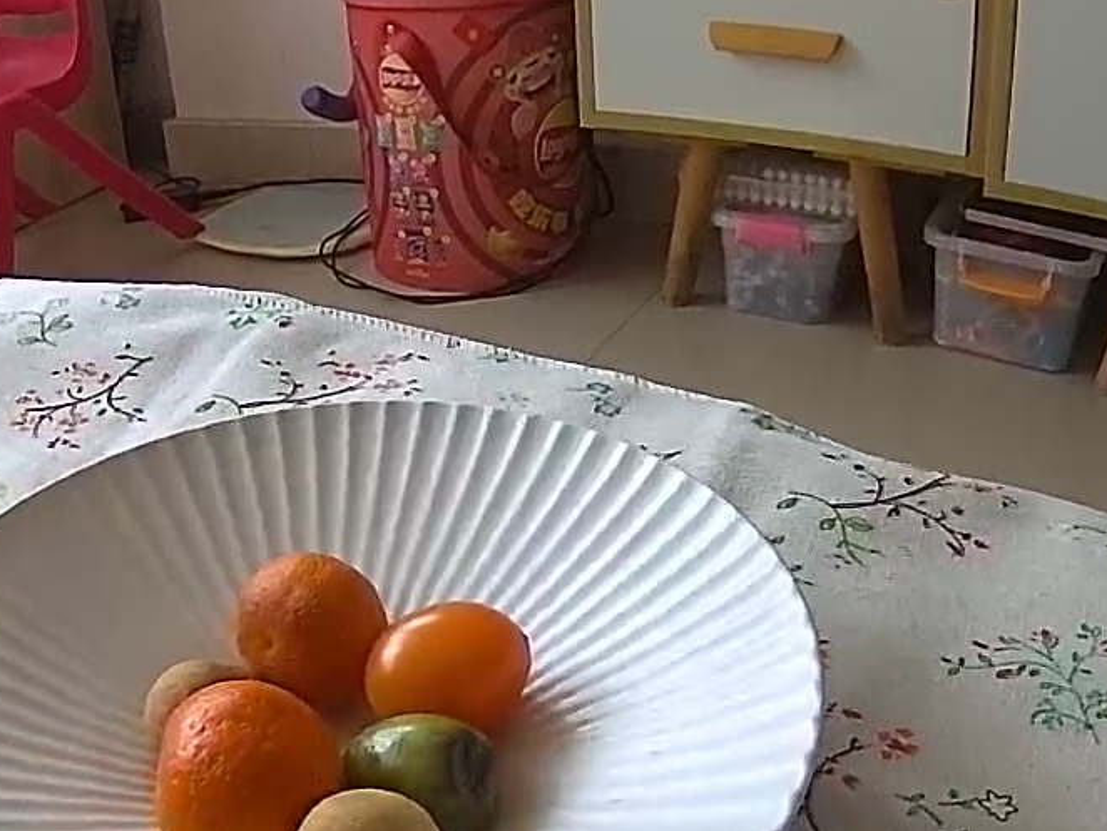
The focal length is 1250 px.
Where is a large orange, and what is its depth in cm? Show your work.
Position in the image: (244, 763)
Edges: (156, 784), (339, 772)
Span in the image = sqrt((339 - 156)**2 + (784 - 772)**2) = 183 px
True span ~ 3.7 cm
Depth = focal length * true span / span in the image = 1250 * 3.7 / 183 = 25.3 cm
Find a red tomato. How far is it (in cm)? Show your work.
Position in the image: (459, 657)
Edges: (371, 652), (526, 675)
Span in the image = sqrt((526 - 371)**2 + (675 - 652)**2) = 157 px
True span ~ 3.5 cm
Depth = focal length * true span / span in the image = 1250 * 3.5 / 157 = 27.9 cm
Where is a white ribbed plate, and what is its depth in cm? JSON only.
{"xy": [663, 748], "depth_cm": 25.2}
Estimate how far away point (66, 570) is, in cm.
30.5
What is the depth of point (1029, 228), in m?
1.068
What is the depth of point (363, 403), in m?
0.342
